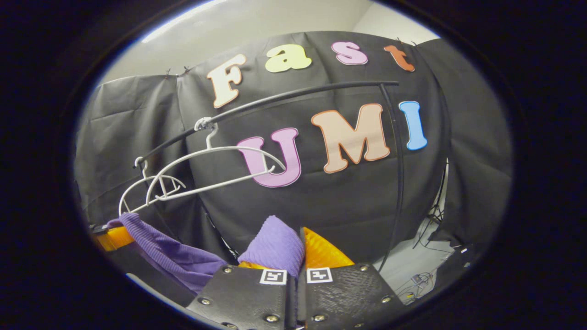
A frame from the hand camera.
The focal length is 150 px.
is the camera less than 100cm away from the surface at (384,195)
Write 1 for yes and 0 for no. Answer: 1
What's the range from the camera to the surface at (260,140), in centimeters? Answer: 66.6
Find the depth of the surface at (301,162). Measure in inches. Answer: 26.4
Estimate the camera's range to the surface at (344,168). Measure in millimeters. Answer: 648
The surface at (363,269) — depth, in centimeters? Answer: 6.0
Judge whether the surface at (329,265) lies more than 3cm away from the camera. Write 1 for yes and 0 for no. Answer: 1
